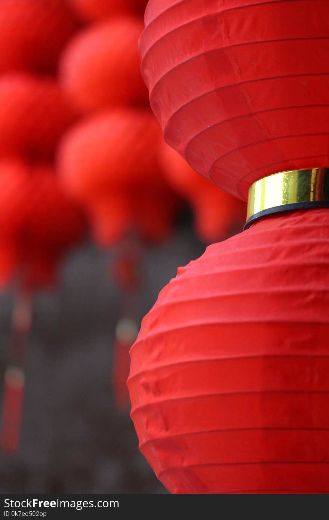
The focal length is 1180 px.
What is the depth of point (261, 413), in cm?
94.4
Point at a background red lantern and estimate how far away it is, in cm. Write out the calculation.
Position in the image: (118, 174)
Edges: (95, 115), (145, 238)
Size in pixels = √((145 − 95)² + (238 − 115)²) = 133 px
Actual size ≈ 20.2 cm
Distance from the camera = focal length × actual size ÷ size in pixels = 1180 × 20.2 ÷ 133 = 179.2 cm
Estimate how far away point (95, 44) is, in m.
1.760
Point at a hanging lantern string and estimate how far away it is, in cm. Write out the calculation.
Position in the image: (126, 312)
Edges: (120, 409), (131, 234)
Size in pixels = √((131 − 120)² + (409 − 234)²) = 175 px
Actual size ≈ 29.1 cm
Distance from the camera = focal length × actual size ÷ size in pixels = 1180 × 29.1 ÷ 175 = 196.2 cm
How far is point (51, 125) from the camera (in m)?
1.949
